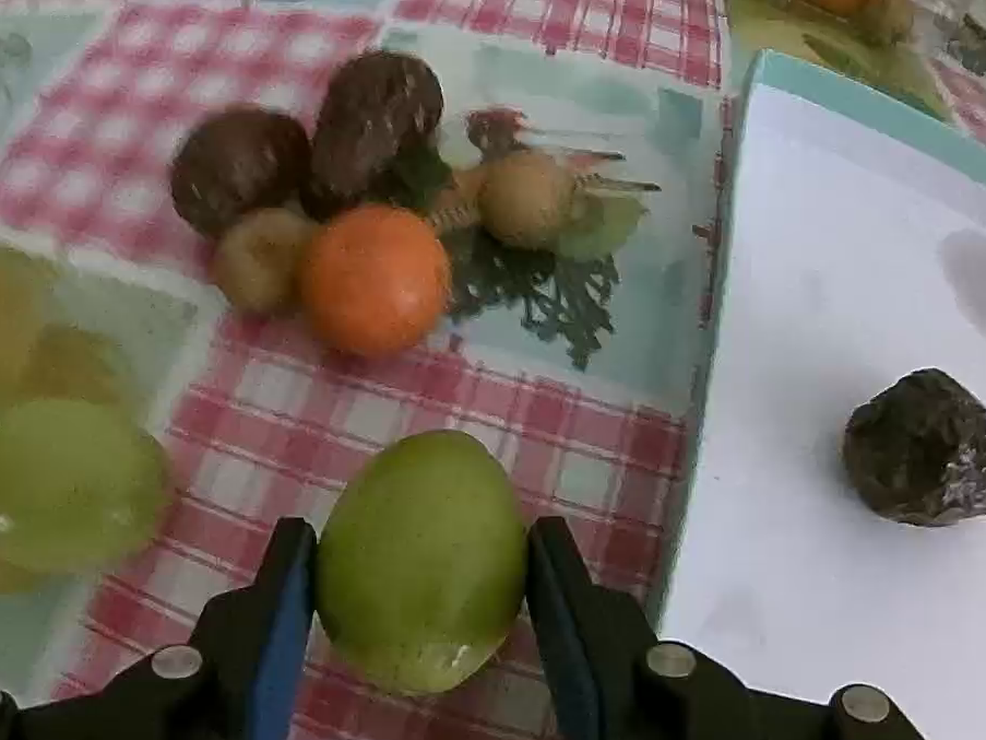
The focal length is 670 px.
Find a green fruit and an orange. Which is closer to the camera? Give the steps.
Green fruit: pixel (419, 572), depth ≈ 9.9 cm
Orange: pixel (377, 281), depth ≈ 14.2 cm
Compare the depths: 9.9 < 14.2
Closer: green fruit
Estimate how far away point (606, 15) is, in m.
0.22
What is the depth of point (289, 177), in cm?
16.8
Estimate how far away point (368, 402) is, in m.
0.16
